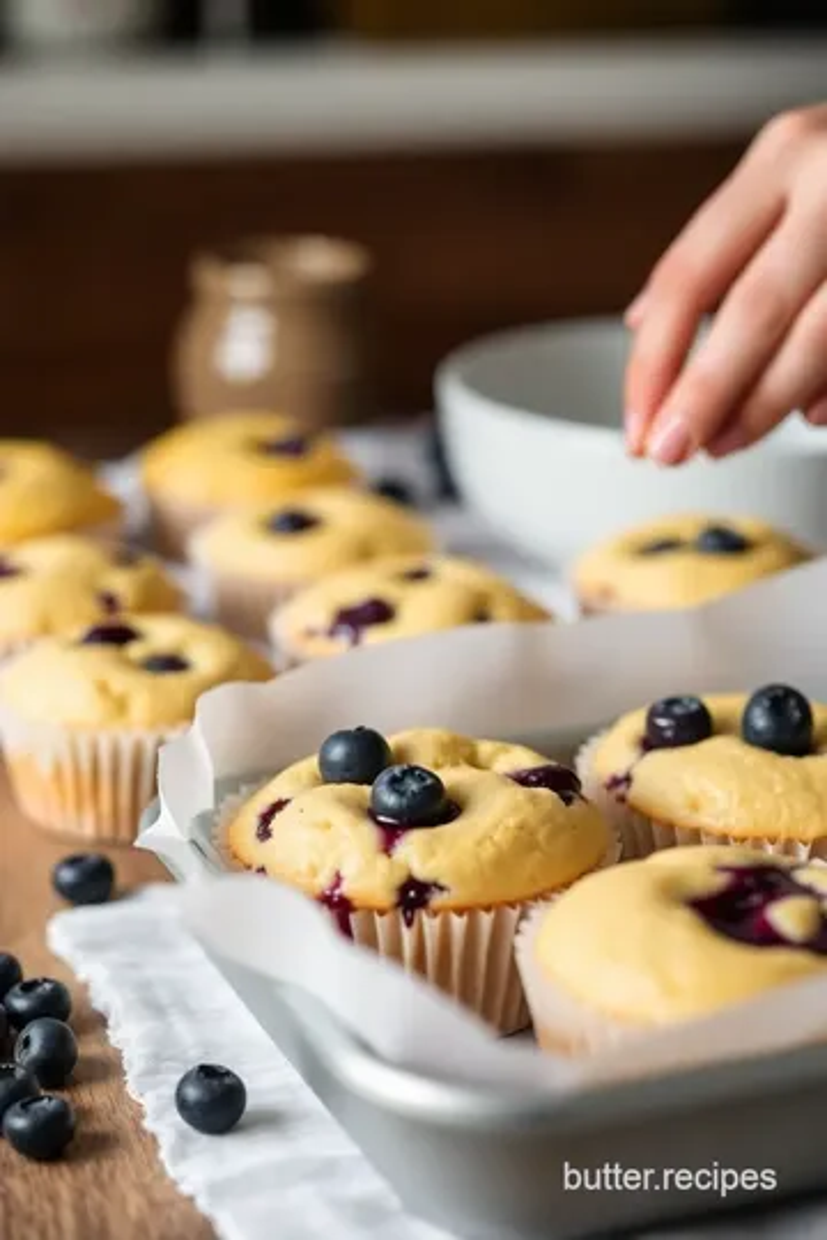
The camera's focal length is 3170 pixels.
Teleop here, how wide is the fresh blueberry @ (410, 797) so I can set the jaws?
~1.5 cm
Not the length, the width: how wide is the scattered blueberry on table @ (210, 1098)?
~1.3 cm
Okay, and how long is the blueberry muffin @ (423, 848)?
~7.1 cm
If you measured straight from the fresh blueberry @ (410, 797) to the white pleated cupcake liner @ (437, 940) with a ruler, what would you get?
~2.9 cm
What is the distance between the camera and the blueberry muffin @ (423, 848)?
~63.2 cm
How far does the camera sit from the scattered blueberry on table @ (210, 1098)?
~59.3 cm
